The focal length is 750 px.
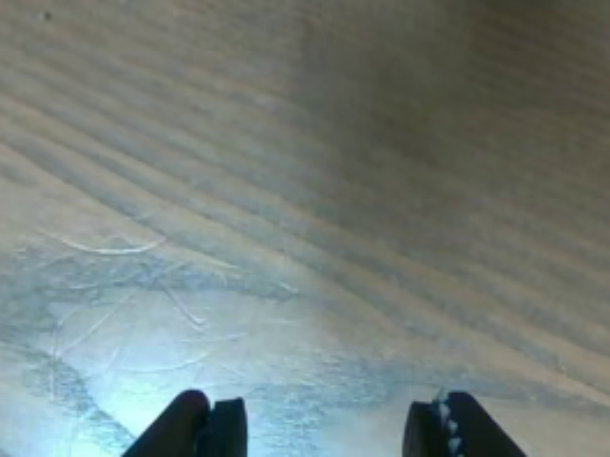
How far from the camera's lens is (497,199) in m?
0.228

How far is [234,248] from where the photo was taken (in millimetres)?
228

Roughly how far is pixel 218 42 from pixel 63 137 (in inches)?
2.16

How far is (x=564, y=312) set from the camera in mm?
227

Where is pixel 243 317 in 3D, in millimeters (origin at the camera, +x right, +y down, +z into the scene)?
(-18, 26, 228)

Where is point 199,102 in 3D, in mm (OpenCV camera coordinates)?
(-32, -39, 228)

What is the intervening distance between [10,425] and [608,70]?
0.211 metres

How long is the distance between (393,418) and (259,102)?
10.3cm

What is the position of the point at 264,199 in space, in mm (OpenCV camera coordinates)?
(-12, -9, 228)

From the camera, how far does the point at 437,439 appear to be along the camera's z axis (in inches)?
3.50

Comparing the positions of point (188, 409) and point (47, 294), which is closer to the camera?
point (188, 409)

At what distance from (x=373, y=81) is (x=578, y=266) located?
84mm

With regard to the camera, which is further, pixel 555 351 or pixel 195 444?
pixel 555 351

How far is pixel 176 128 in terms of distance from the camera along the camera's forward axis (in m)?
0.228

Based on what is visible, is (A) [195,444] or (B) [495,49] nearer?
(A) [195,444]

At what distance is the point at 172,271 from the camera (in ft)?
0.747

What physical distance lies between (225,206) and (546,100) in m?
0.104

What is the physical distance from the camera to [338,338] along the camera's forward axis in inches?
8.97

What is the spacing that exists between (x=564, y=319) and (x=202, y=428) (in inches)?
6.47

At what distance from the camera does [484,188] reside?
0.228 m

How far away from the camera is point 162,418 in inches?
3.38
